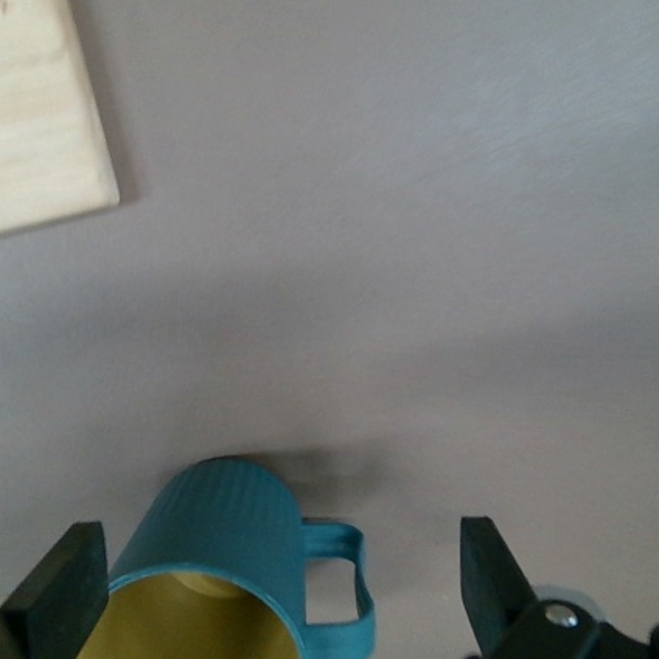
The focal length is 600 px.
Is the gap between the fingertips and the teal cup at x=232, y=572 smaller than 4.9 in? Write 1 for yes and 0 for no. 1
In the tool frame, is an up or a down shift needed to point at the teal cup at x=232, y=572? down
